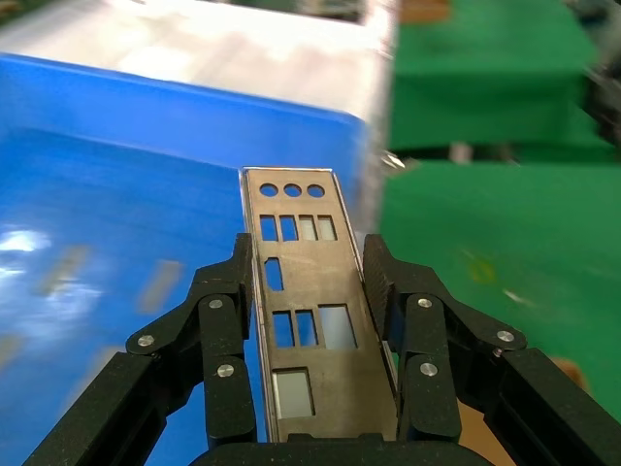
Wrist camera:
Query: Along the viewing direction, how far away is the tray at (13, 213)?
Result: About 11.8 inches.
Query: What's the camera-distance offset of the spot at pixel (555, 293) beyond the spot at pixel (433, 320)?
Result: 20.0 inches farther.
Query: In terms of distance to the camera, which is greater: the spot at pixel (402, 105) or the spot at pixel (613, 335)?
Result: That's the spot at pixel (402, 105).
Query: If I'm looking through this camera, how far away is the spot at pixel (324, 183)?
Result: Somewhere near 7.7 inches.
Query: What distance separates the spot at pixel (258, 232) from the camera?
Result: Approximately 6.7 inches.
